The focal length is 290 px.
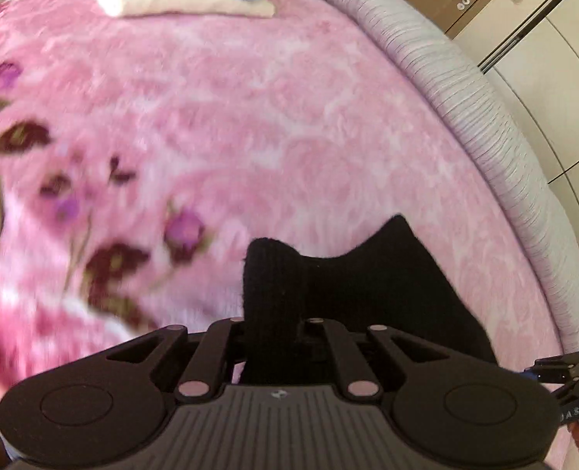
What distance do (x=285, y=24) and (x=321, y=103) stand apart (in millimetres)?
215

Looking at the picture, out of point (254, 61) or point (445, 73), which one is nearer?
point (254, 61)

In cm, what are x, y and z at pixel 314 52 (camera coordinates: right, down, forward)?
(4.4, -30.9, 43.5)

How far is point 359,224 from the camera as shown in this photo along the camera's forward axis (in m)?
0.316

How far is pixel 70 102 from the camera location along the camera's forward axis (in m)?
0.187

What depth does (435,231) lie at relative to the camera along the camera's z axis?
0.394m

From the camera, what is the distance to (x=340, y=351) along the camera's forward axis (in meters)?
0.083

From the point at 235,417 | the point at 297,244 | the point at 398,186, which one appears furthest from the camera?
the point at 398,186

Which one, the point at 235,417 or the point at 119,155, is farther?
the point at 119,155

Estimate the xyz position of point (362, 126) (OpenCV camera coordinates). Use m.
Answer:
(0.107, -0.158, 0.404)

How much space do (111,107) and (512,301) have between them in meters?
0.701

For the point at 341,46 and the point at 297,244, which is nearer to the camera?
the point at 297,244

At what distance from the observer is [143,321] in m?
0.170

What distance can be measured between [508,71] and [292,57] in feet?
5.366

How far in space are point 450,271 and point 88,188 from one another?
431 millimetres

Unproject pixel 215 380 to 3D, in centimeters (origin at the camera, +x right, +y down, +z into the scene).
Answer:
(-1.8, 3.6, 6.6)

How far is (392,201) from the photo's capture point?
0.365 metres

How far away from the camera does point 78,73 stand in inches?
7.85

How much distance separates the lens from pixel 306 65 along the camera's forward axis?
0.400 m

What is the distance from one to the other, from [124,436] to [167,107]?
0.873ft

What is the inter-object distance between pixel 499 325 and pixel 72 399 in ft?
1.860

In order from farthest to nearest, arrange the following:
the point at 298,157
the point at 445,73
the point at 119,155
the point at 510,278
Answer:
the point at 445,73 → the point at 510,278 → the point at 298,157 → the point at 119,155

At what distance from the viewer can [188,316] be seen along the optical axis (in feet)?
0.619
